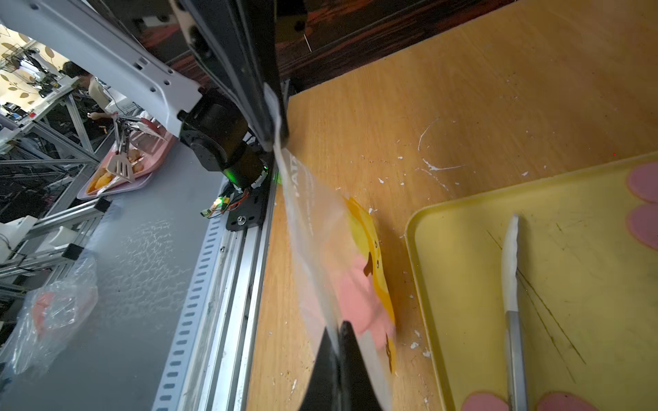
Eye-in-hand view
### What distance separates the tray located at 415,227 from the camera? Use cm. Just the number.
27.3

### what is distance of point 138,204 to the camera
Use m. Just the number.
0.556

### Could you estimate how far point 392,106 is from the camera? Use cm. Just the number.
40.4

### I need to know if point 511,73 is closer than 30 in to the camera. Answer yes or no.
Yes

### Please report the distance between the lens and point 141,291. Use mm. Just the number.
391

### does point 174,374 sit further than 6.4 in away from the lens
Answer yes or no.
Yes

